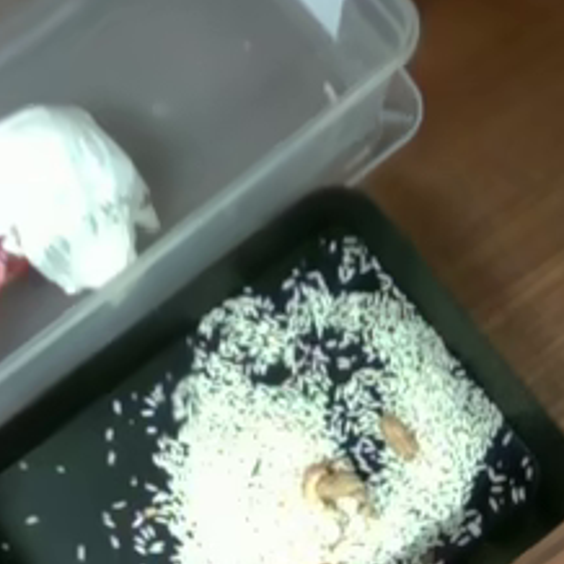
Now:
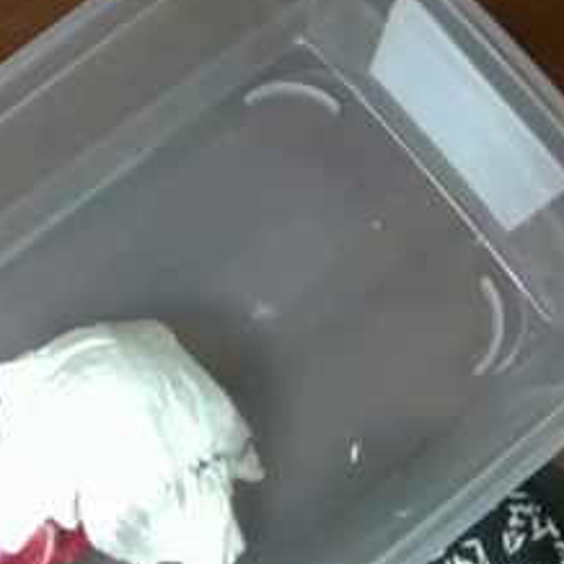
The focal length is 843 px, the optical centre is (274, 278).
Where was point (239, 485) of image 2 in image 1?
[140, 229]
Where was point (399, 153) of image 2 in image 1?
[267, 0]
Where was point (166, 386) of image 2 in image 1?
[81, 140]
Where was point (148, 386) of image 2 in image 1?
[67, 137]
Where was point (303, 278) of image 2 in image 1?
[194, 88]
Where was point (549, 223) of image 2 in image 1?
[352, 18]
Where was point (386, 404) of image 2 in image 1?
hidden
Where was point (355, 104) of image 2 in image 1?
out of view
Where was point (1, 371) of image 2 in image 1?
out of view
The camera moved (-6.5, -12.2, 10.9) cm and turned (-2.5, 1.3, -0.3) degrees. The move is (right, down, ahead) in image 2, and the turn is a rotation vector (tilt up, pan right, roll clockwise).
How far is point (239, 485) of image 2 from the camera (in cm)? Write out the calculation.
Same point in image 1: (140, 229)
Lens distortion: small
With the camera's turn undone = (140, 229) rotated by (2.5, -1.3, 0.3) degrees = (120, 191)
Parallax in y = 191 - 485 = -294 px
Pixels from centre = 191 - 278 = -87 px
Depth = (focal length * move down - pixels from centre * move ahead) / parallax = (843 * (-12.2) - (-87) * 10.9) / (-294) = (-10284.6 - (-948.3)) / (-294) = -9336.3 / (-294) = 31.8 cm
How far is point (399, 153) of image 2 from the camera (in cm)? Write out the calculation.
Same point in image 1: (267, 0)
Lens distortion: small
With the camera's turn undone = (267, 0) rotated by (2.5, -1.3, 0.3) degrees = (249, -42)
Parallax in y = -42 - 153 = -195 px
Pixels from centre = -42 - 278 = -320 px
Depth = (focal length * move down - pixels from centre * move ahead) / parallax = (843 * (-12.2) - (-320) * 10.9) / (-195) = (-10284.6 - (-3488)) / (-195) = -6796.6 / (-195) = 34.9 cm
